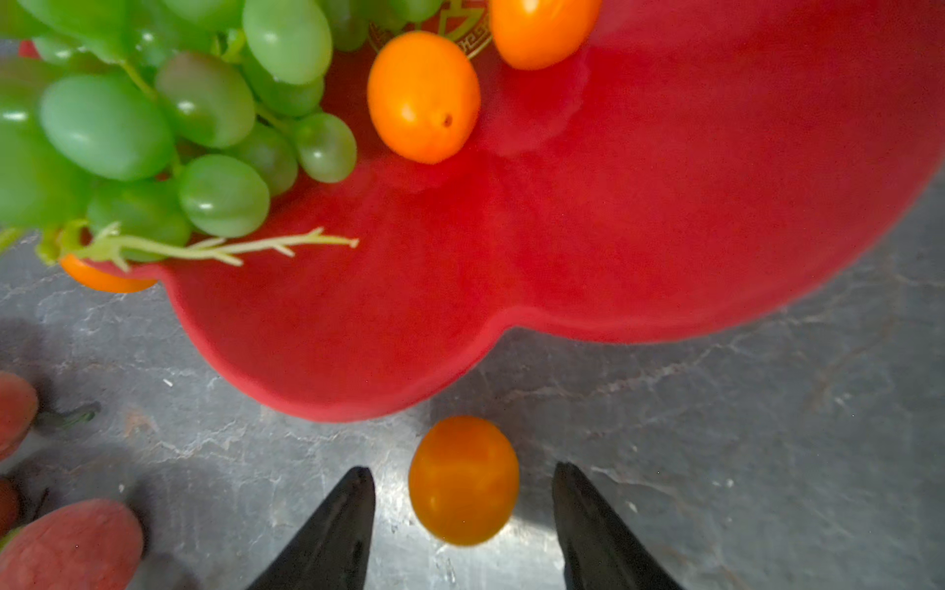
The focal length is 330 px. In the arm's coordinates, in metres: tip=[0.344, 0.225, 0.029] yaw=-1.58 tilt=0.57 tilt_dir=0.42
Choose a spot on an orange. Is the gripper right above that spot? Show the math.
Orange: pixel (464, 480)
Going straight down, the gripper lands at: (457, 482)
Gap right in the picture ≈ 0.003 m
Gap up in the picture ≈ 0.003 m
Picture right, in the arm's axes = (cos(yaw), sin(yaw)) = (cos(-1.58), sin(-1.58)) = (-0.009, -1.000)
Picture up, in the arm's axes = (-sin(yaw), cos(yaw)) = (1.000, -0.009)
Move = gap right * picture right + gap up * picture up = 0.003 * (-0.009, -1.000) + 0.003 * (1.000, -0.009) = (0.003, -0.003) m
Goal = tip + move = (0.344, 0.225) + (0.003, -0.003) = (0.347, 0.222) m
Length of the move = sqrt(0.003^2 + (-0.003)^2) = 0.004 m
Lined up (within 0.02 m)? 0.004 < 0.02, so yes
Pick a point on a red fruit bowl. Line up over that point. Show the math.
Red fruit bowl: pixel (665, 204)
Going straight down, the gripper lands at: (457, 482)
Gap right in the picture ≈ 0.049 m
Gap up in the picture ≈ 0.066 m
Picture right, in the arm's axes = (cos(yaw), sin(yaw)) = (cos(-1.58), sin(-1.58)) = (-0.009, -1.000)
Picture up, in the arm's axes = (-sin(yaw), cos(yaw)) = (1.000, -0.009)
Move = gap right * picture right + gap up * picture up = 0.049 * (-0.009, -1.000) + 0.066 * (1.000, -0.009) = (0.066, -0.050) m
Goal = tip + move = (0.344, 0.225) + (0.066, -0.050) = (0.410, 0.175) m
Length of the move = sqrt(0.066^2 + (-0.050)^2) = 0.083 m
Lined up to begin with (within 0.02 m)? 0.083 >= 0.02, so no
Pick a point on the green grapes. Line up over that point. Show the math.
Green grapes: pixel (128, 117)
Going straight down, the gripper lands at: (457, 482)
Gap right in the picture ≈ -0.053 m
Gap up in the picture ≈ 0.082 m
Picture right, in the arm's axes = (cos(yaw), sin(yaw)) = (cos(-1.58), sin(-1.58)) = (-0.009, -1.000)
Picture up, in the arm's axes = (-sin(yaw), cos(yaw)) = (1.000, -0.009)
Move = gap right * picture right + gap up * picture up = -0.053 * (-0.009, -1.000) + 0.082 * (1.000, -0.009) = (0.082, 0.052) m
Goal = tip + move = (0.344, 0.225) + (0.082, 0.052) = (0.426, 0.277) m
Length of the move = sqrt(0.082^2 + 0.052^2) = 0.097 m
Lined up to begin with (within 0.02 m)? 0.097 >= 0.02, so no
